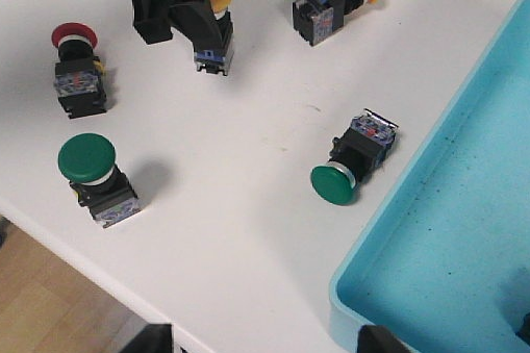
**What vertical direction in the picture is the red cap at x=70, y=28 from the green-capped button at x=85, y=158, up or down?**
up

**Is the green-capped button too wide for the robot's fingers, which open to 86 millimetres?**
no

**Would the green-capped button need to be nudged right or left to be horizontally centred in the image?**
right

